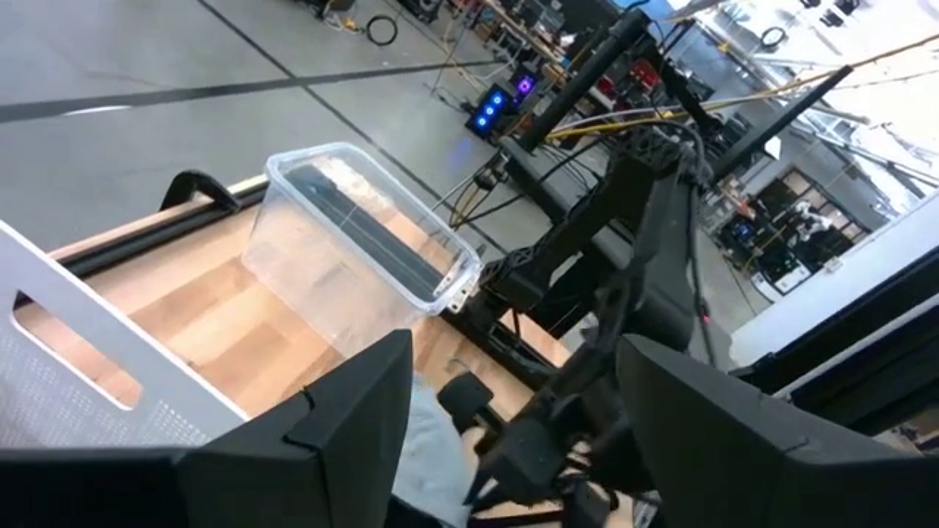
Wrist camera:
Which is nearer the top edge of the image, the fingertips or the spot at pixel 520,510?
the fingertips
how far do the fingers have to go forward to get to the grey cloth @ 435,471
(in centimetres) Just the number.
30.2
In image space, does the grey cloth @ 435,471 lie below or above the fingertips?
below
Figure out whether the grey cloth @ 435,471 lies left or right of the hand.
left
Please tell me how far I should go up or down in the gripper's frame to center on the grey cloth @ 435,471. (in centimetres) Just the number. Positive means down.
31.6
